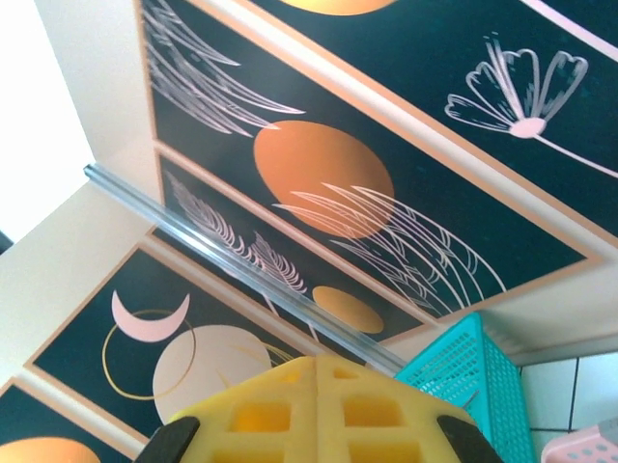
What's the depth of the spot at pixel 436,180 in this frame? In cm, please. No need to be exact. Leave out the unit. 45
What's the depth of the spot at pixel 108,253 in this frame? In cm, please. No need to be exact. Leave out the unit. 87
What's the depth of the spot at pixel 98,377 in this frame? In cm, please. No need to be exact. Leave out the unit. 77
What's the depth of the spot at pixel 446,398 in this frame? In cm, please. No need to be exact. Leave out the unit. 69
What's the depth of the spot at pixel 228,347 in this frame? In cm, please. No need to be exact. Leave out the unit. 86
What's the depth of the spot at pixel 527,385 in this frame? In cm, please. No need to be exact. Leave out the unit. 56
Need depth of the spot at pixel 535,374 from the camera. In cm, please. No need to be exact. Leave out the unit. 56
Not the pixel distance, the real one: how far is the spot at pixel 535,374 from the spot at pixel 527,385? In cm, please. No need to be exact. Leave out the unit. 2
